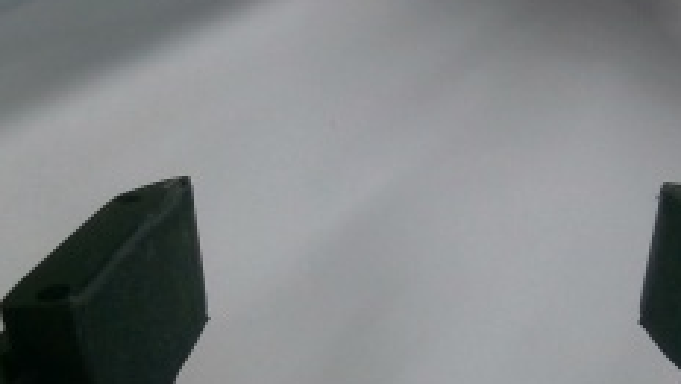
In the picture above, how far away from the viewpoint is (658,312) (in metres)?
0.099

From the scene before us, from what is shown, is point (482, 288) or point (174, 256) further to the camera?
point (482, 288)

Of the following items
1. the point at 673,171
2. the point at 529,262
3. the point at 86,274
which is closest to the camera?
the point at 86,274

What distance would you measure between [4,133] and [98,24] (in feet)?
0.163

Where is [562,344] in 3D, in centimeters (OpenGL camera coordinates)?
(6.4, -4.4, -17.8)

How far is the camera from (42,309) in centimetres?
7.1

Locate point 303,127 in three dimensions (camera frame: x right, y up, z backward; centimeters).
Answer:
(-1.1, 2.0, -20.7)

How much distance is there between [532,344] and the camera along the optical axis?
0.581ft

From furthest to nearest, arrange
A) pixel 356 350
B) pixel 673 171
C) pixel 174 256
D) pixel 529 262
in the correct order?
1. pixel 673 171
2. pixel 529 262
3. pixel 356 350
4. pixel 174 256

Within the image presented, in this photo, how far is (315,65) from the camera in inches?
8.77

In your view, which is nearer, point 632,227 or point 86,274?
point 86,274

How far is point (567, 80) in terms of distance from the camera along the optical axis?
0.238 meters

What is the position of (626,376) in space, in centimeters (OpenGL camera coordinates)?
(8.3, -5.3, -17.6)

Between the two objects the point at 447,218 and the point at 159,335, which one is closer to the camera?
the point at 159,335

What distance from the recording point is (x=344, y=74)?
0.223m

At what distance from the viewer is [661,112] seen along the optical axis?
23.8cm

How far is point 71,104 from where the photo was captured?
197 millimetres

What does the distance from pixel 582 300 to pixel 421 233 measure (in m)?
0.053

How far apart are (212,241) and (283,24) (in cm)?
9.0

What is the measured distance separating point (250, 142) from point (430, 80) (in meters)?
0.069

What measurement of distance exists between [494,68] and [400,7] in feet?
0.140

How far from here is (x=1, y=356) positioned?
74mm

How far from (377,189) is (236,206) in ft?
0.142
